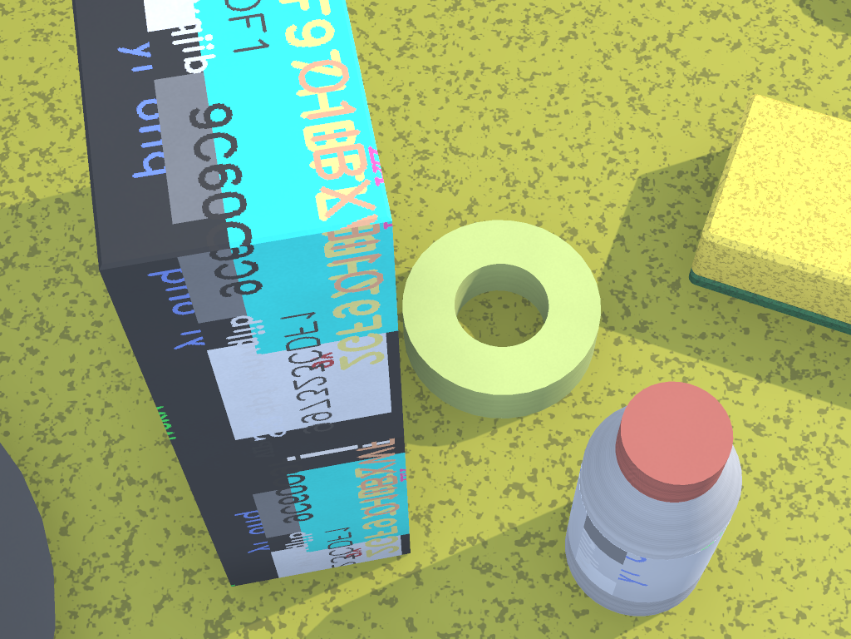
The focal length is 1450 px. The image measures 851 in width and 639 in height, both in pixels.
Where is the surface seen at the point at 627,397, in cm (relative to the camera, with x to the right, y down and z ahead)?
(6.9, 2.7, 49.7)

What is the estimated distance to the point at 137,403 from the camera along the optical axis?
1.632 ft

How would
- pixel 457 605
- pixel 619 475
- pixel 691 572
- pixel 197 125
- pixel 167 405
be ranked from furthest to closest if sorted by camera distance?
pixel 457 605
pixel 691 572
pixel 619 475
pixel 167 405
pixel 197 125

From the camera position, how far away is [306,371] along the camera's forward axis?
34.1 cm

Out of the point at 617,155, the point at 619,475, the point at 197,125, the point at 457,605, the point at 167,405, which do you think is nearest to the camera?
the point at 197,125

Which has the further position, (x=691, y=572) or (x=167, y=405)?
(x=691, y=572)

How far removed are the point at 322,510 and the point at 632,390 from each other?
0.426ft

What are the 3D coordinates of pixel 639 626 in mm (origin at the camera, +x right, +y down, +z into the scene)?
(68, 97, 460)

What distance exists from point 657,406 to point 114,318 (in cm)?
21.2

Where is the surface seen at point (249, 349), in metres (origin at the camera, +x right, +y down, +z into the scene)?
(-0.039, 0.007, 0.326)

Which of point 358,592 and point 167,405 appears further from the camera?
point 358,592

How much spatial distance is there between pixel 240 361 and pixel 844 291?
23.9cm

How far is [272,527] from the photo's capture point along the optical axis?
42.7cm

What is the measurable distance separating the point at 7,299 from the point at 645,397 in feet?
0.798

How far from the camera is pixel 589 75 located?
560mm

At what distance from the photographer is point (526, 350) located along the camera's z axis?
1.589 feet

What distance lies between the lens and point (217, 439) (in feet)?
1.199

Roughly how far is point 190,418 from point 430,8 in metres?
0.275

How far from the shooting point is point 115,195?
0.292 meters

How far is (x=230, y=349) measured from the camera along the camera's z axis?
32.5 cm

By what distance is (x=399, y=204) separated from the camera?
53.4 cm

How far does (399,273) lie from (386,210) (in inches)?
9.06
